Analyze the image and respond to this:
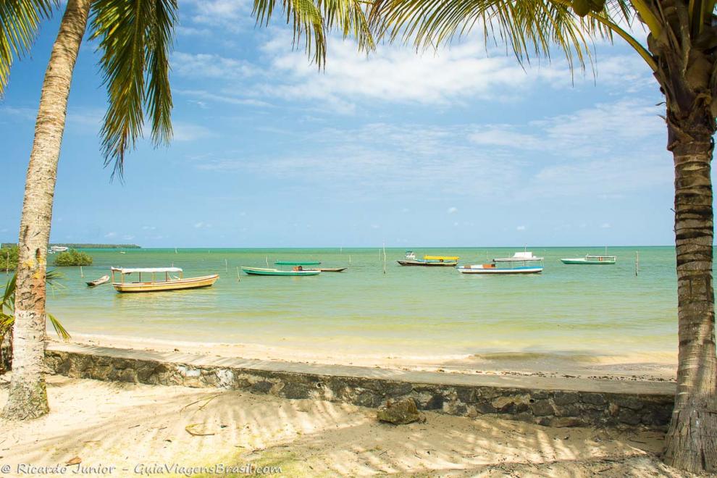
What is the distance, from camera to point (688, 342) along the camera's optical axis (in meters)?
2.81

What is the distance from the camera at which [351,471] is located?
2.73 metres

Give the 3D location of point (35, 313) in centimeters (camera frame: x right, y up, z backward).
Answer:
(-259, -59, -357)

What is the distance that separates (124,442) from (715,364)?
13.0 ft

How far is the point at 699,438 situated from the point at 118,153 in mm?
5947

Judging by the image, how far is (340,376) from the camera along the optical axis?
12.3ft

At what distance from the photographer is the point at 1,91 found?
482 centimetres

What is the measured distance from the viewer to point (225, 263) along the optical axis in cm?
7338

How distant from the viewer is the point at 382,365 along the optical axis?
7180 mm

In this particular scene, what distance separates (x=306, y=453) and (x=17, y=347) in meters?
2.50

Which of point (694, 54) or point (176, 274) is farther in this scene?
point (176, 274)

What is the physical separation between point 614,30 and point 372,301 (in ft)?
60.0

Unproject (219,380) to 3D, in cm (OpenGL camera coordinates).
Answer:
(-129, -131, -413)

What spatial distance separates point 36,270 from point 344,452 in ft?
9.23

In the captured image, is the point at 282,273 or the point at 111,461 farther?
the point at 282,273

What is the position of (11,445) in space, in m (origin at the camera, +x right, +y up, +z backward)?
(-2.42, -1.44, -3.12)

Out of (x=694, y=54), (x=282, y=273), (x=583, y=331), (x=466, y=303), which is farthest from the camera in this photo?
(x=282, y=273)

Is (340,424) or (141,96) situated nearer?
(340,424)

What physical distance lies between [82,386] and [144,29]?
3.74 meters

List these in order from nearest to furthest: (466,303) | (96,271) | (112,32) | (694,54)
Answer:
(694,54) → (112,32) → (466,303) → (96,271)

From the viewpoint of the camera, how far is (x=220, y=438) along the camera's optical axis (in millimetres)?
3232

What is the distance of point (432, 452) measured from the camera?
9.79ft

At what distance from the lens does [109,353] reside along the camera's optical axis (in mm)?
4641
